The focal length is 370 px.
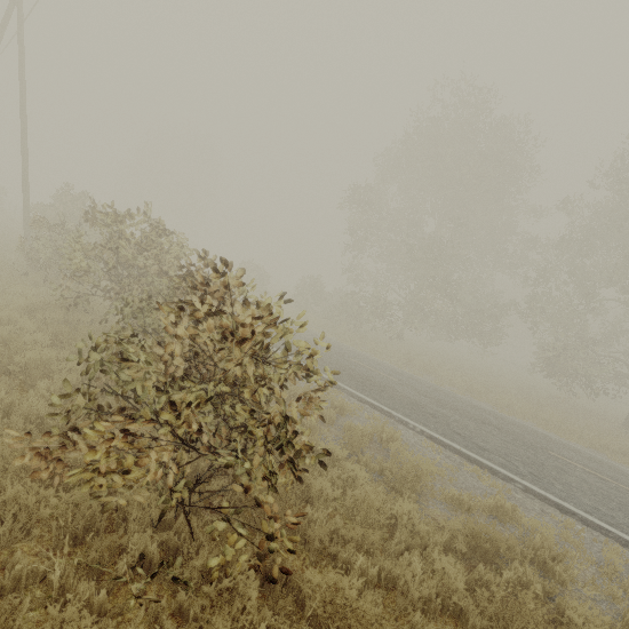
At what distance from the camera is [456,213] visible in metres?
28.3

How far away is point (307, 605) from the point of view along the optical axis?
3.50 m

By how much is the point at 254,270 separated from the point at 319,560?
30.7 meters

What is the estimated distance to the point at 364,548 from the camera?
4.48 metres

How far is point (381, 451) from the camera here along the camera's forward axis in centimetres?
783

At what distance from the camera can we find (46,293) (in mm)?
10781

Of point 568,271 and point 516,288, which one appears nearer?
point 568,271

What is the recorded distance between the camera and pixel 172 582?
350 cm

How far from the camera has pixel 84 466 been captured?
4.19 meters

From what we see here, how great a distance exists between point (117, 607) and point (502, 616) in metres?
4.20

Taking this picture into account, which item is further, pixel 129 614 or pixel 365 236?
pixel 365 236

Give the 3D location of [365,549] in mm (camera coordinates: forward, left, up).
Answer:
(4472, -613, -2867)

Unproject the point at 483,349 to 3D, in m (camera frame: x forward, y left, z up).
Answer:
(26.31, -11.87, -2.47)

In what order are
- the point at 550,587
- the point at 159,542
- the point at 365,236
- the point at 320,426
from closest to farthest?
the point at 159,542 → the point at 550,587 → the point at 320,426 → the point at 365,236

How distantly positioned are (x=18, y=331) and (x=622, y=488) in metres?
15.0

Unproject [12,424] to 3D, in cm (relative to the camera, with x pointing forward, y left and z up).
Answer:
(439, 375, -137)

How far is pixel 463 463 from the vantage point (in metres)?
8.51

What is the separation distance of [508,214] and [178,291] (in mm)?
28916

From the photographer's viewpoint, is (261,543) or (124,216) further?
(124,216)

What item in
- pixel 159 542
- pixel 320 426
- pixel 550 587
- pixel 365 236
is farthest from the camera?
pixel 365 236

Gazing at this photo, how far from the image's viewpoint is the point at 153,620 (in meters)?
3.01

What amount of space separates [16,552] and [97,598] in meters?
0.85
